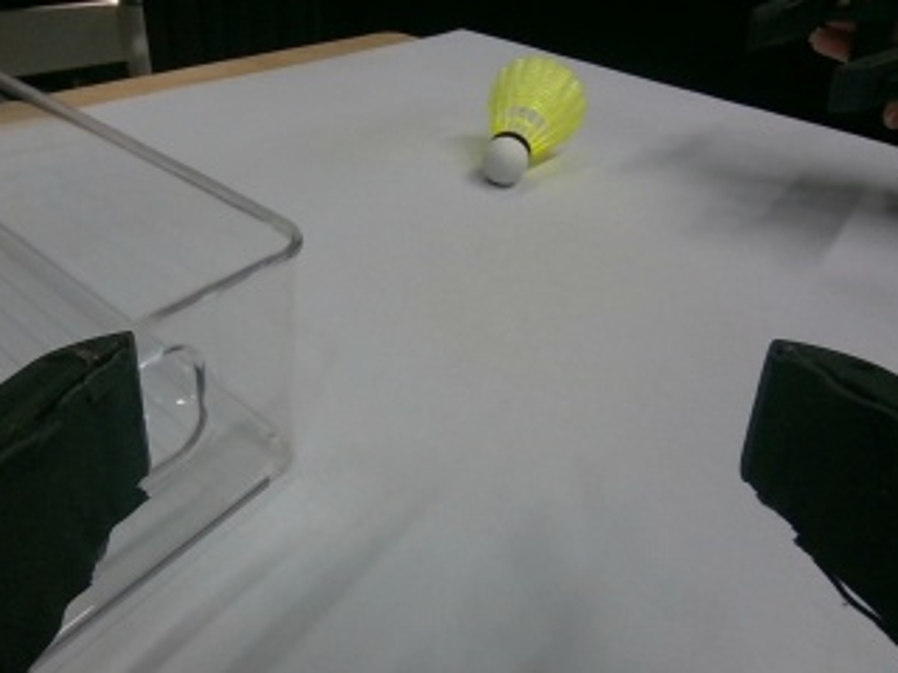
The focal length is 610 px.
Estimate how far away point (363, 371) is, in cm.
22.7
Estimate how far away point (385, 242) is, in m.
0.30
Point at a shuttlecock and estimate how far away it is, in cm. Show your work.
Position in the image: (537, 93)
Endpoints: (531, 161), (541, 58)
Apparent span = sqrt((541 - 531)^2 + (161 - 58)^2) = 103 px
Real span ≈ 6.6 cm
Depth = focal length * real span / apparent span = 610 * 6.6 / 103 = 39.1 cm
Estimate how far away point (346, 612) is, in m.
0.16
